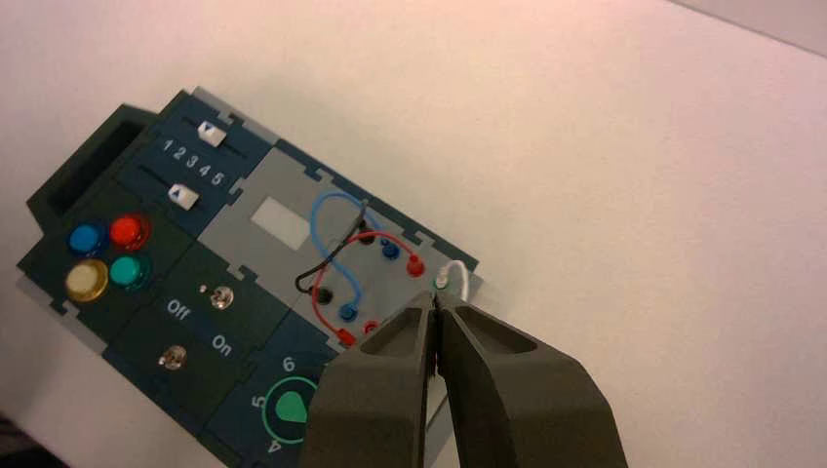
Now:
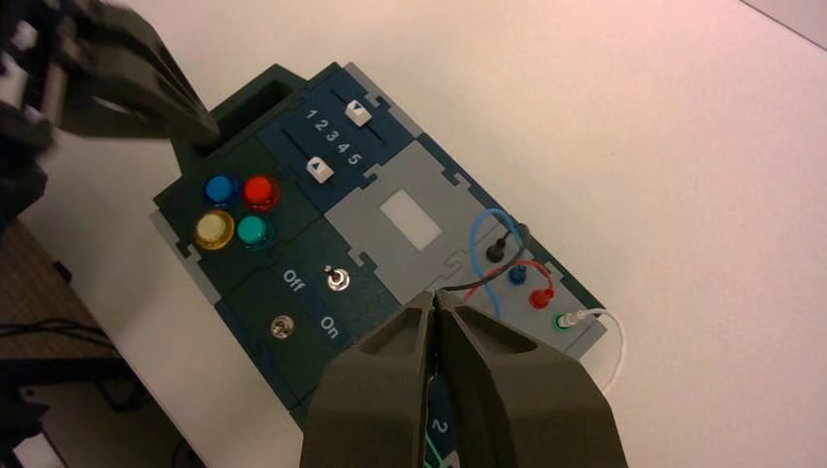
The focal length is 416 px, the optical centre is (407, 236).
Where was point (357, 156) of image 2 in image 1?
[220, 175]
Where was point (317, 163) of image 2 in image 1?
[178, 190]
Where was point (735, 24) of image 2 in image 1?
out of view
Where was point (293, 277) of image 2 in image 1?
[177, 306]
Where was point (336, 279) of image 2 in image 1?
[219, 297]
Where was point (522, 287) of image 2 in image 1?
[397, 260]
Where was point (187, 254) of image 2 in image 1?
[64, 312]
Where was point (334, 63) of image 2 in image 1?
[182, 91]
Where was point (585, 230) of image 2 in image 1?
[466, 196]
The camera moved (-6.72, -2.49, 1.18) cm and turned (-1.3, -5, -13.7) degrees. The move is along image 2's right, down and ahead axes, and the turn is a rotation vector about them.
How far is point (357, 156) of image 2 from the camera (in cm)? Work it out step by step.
Match in image 1: (220, 175)
Lens distortion: small
With the camera's turn undone = (220, 175) rotated by (1.3, 5, 13.7) degrees = (281, 130)
Parallax in x = 281 - 357 = -76 px
Pixels from centre = 281 - 407 = -126 px
Depth = (focal length × move right - pixels from centre × move ahead) / parallax = (416 × (-6.72) - (-126) × 1.18) / (-76) = (-2795.52 - (-148.68)) / (-76) = -2646.84 / (-76) = 34.8 cm
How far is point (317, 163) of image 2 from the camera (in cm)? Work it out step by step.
Match in image 1: (178, 190)
Lens distortion: small
With the camera's turn undone = (178, 190) rotated by (1.3, 5, 13.7) degrees = (240, 136)
Parallax in x = 240 - 317 = -77 px
Pixels from centre = 240 - 407 = -167 px
Depth = (focal length × move right - pixels from centre × move ahead) / parallax = (416 × (-6.72) - (-167) × 1.18) / (-77) = (-2795.52 - (-197.06)) / (-77) = -2598.46 / (-77) = 33.7 cm
